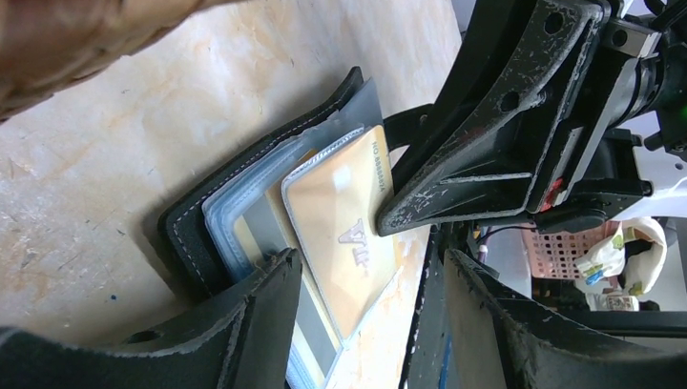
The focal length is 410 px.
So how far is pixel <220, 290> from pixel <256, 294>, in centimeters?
About 3.6 cm
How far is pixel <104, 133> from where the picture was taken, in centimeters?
About 11.2 cm
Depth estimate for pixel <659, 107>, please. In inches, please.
About 8.8 in
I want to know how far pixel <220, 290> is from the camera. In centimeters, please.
About 13.1 cm
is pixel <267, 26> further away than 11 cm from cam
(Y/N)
Y
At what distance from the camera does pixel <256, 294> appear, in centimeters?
About 9.9 cm
